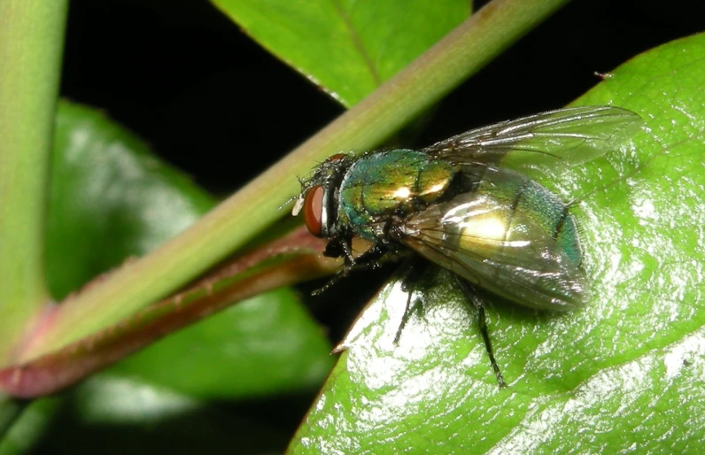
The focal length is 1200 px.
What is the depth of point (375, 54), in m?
0.037
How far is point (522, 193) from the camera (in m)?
0.034
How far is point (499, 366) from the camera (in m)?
0.030
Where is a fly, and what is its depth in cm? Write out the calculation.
Location: (470, 207)
Edges: (295, 215), (638, 127)
Span in the image = sqrt((638 - 295)**2 + (215 - 127)**2) = 354 px
Actual span ~ 1.0 cm
Depth = focal length * actual span / span in the image = 1200 * 1.0 / 354 = 3.4 cm
